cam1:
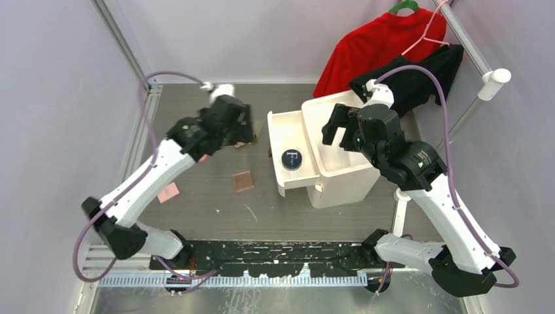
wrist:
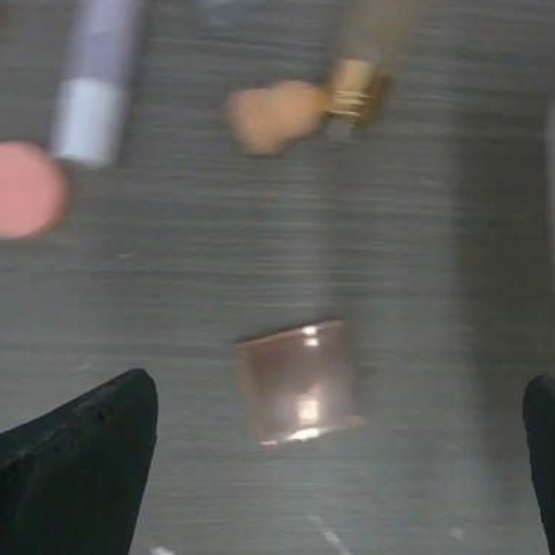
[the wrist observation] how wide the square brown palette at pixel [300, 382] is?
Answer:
Roughly 7.1cm.
